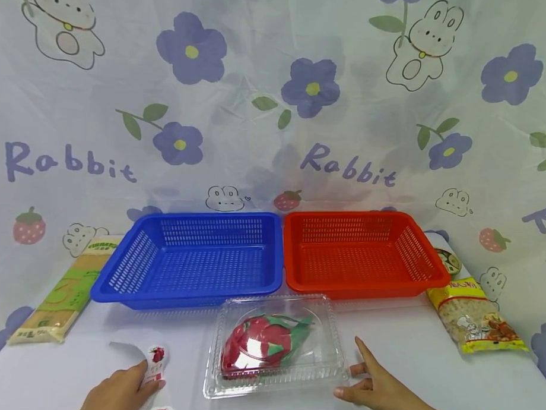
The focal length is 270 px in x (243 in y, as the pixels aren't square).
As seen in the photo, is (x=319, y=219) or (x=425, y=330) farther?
(x=319, y=219)

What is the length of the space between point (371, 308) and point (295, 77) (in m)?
0.555

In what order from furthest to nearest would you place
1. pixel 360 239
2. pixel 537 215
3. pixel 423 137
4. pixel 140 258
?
pixel 360 239 > pixel 140 258 > pixel 423 137 > pixel 537 215

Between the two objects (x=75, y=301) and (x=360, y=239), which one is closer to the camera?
(x=75, y=301)

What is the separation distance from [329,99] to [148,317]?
2.022 feet

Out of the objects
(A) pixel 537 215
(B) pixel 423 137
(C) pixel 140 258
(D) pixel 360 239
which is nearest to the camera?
(A) pixel 537 215

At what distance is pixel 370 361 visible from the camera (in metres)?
0.428

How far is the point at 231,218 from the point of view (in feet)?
2.408

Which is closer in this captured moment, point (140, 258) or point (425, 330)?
point (425, 330)

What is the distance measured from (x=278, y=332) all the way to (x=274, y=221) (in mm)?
298

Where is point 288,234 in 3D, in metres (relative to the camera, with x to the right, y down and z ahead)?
(0.037, 0.079, 0.665)

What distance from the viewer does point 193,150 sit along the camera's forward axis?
632 millimetres

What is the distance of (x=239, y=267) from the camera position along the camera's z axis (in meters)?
0.708

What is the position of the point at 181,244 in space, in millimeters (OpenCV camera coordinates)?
(-240, 117, 777)

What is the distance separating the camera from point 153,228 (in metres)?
0.734

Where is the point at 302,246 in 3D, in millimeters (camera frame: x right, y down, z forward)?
(82, 128, 757)

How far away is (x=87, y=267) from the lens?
0.703 meters

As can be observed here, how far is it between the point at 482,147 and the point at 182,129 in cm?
67.3

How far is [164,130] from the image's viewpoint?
0.607m

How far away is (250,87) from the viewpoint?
21.12 inches

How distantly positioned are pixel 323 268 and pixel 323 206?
0.588 feet

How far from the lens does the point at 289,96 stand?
1.773 feet

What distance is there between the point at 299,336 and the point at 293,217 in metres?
0.305
